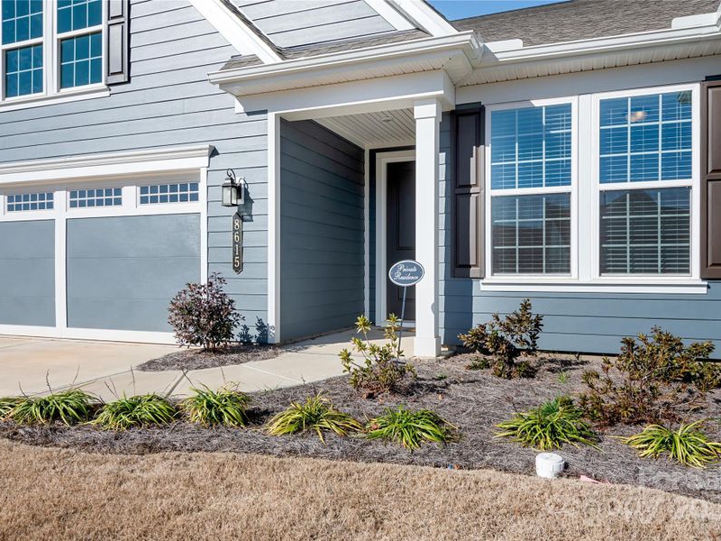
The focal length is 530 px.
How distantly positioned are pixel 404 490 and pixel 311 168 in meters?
5.29

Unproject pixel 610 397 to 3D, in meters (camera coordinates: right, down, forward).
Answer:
(1.66, 0.84, 3.50)

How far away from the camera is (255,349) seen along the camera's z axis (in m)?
6.18

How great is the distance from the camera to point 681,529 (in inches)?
84.2

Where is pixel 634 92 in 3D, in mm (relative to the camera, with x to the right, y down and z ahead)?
(2814, -1825, 5406)

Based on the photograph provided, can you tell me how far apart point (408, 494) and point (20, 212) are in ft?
25.4

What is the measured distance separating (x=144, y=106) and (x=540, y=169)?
5053 millimetres

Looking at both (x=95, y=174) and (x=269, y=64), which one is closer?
(x=269, y=64)

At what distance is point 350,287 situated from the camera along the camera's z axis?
8.13 metres

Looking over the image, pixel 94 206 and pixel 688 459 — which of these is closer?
pixel 688 459

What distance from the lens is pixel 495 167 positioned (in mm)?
5900

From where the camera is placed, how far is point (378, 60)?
555 centimetres

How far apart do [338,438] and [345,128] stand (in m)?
5.27

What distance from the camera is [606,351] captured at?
554 cm

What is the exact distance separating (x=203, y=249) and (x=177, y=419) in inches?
133

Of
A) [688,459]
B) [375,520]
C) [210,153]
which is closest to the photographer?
[375,520]

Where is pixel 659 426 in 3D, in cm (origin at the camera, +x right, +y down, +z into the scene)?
(182, 94, 320)

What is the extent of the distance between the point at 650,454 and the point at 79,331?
7.10 meters

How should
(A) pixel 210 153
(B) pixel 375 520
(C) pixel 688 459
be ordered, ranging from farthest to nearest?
1. (A) pixel 210 153
2. (C) pixel 688 459
3. (B) pixel 375 520

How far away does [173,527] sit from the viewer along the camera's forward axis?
2216 mm

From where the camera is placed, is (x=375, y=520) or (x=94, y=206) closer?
(x=375, y=520)

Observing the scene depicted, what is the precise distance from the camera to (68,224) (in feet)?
24.5

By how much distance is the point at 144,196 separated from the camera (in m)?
7.08
